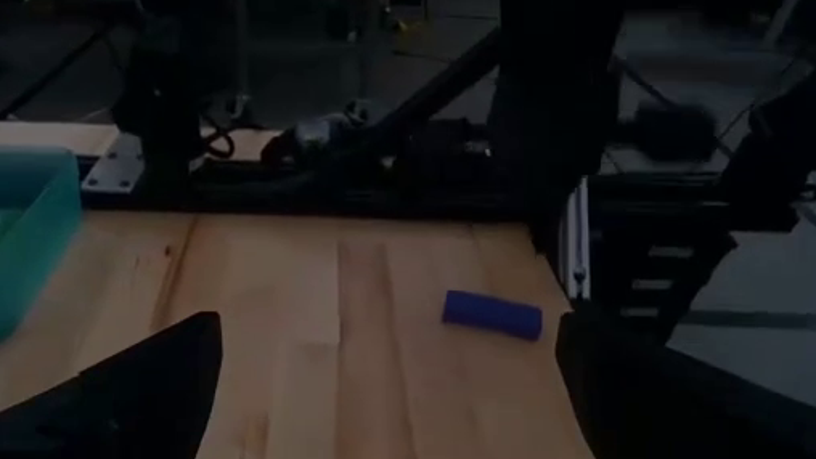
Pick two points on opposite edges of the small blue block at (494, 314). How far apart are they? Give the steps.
Actual span ≈ 7.7 cm
Endpoints: (444, 304), (542, 325)
Span in pixels = √((542 - 444)² + (325 - 304)²) = 100 px
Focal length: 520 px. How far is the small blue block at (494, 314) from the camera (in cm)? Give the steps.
Depth = focal length × actual span / span in pixels = 520 × 7.7 / 100 = 40.0 cm
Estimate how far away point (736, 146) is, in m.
0.567
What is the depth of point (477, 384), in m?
0.371
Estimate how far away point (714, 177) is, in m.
0.594
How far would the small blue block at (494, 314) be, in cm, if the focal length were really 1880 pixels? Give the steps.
Depth = focal length × actual span / span in pixels = 1880 × 7.7 / 100 = 144.8 cm
